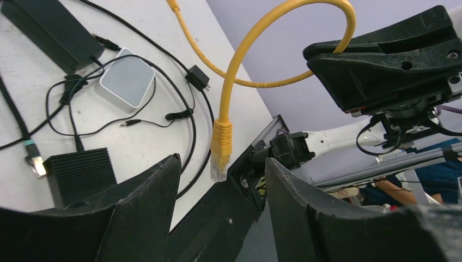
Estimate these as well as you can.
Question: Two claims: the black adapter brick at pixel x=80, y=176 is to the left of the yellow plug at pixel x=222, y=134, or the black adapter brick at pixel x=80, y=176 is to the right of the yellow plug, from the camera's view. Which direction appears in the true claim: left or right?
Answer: left

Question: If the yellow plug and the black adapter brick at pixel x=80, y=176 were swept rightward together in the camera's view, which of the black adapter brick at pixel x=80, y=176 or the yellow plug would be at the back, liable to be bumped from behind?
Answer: the black adapter brick

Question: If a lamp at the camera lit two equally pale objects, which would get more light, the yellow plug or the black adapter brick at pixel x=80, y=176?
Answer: the yellow plug

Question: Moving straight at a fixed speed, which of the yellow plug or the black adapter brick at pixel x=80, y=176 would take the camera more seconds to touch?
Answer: the black adapter brick

